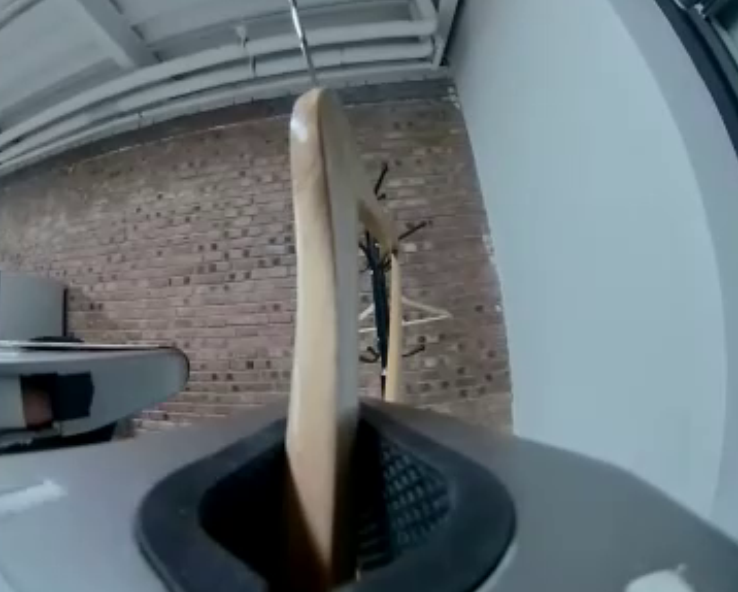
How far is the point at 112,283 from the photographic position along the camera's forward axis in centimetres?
150.1

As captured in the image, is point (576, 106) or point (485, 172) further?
point (485, 172)

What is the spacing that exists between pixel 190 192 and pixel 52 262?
46.61 inches

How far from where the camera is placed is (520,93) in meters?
1.010

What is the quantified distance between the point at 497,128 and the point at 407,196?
551 millimetres

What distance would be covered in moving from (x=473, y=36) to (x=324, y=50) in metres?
0.761

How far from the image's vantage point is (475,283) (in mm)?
1534

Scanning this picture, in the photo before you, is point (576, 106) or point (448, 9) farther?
point (448, 9)

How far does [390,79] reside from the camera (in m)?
1.574

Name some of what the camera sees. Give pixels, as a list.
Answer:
- clothes hanger (314, 260)

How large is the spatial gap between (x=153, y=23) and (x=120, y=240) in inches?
51.49

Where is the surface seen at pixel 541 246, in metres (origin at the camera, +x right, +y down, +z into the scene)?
(0.666, -0.175, 1.128)

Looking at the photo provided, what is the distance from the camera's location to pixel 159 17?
1080 millimetres

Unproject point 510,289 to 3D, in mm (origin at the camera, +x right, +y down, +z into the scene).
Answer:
(671, -18, 1440)

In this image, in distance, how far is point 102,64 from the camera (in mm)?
1235

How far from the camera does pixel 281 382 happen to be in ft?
4.923

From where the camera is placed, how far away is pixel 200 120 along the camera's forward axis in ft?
5.106

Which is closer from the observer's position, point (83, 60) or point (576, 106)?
point (576, 106)
